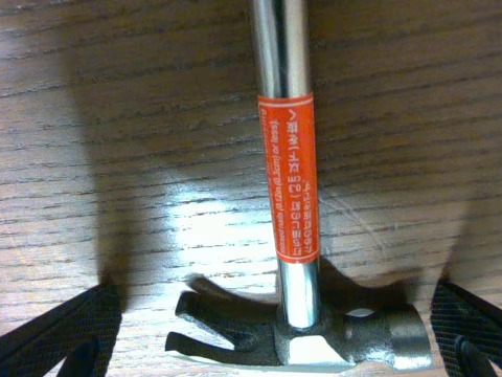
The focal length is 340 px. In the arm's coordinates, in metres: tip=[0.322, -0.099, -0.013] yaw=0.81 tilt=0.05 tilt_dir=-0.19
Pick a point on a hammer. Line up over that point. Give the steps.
Hammer: pixel (295, 335)
Spot straight below the gripper: (272, 311)
Error right in the image ≈ 0.005 m
Error up in the image ≈ 0.002 m
Image right, in the arm's axes = (cos(yaw), sin(yaw)) = (cos(0.81), sin(0.81)) = (0.689, 0.724)
Image up, in the arm's axes = (-sin(yaw), cos(yaw)) = (-0.724, 0.689)
Move = error right * image right + error up * image up = 0.005 * (0.689, 0.724) + 0.002 * (-0.724, 0.689) = (0.002, 0.005) m
New position = tip + move = (0.322, -0.099) + (0.002, 0.005) = (0.324, -0.094) m
Distance to move = sqrt(0.002^2 + 0.005^2) = 0.005 m
Lined up before moving (within 0.02 m)? 0.005 < 0.02, so yes
